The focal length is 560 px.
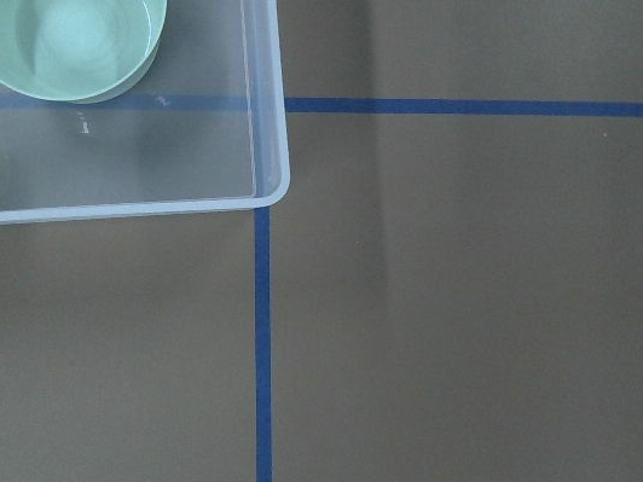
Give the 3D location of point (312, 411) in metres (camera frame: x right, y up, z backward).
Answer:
(-0.006, -0.114, -0.374)

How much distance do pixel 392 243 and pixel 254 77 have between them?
0.472 feet

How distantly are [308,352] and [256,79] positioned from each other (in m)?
0.183

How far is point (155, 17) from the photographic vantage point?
363 millimetres

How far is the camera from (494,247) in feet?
1.297

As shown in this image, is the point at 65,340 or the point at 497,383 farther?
the point at 497,383

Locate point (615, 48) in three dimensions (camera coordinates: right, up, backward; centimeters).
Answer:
(21.0, 13.8, -41.3)

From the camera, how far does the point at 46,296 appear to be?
0.355 metres

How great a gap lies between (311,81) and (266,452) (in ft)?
0.823

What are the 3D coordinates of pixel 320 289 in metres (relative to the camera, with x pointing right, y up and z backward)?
(0.000, -0.033, -0.378)

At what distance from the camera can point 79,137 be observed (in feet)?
1.189

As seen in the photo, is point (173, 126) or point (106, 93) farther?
point (173, 126)

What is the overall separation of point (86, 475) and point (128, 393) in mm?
59

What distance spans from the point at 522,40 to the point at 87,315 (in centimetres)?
35.2

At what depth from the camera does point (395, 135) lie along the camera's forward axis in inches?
15.35

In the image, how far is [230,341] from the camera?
0.369 metres

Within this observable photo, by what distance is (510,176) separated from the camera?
1.309ft

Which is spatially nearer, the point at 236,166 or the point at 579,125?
the point at 236,166

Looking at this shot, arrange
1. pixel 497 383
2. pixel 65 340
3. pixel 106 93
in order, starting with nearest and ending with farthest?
pixel 106 93
pixel 65 340
pixel 497 383

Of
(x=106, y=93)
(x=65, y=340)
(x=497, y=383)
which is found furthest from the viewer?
(x=497, y=383)

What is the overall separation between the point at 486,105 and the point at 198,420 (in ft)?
0.954

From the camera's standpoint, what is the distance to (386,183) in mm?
388

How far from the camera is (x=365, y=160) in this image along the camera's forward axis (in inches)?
15.22
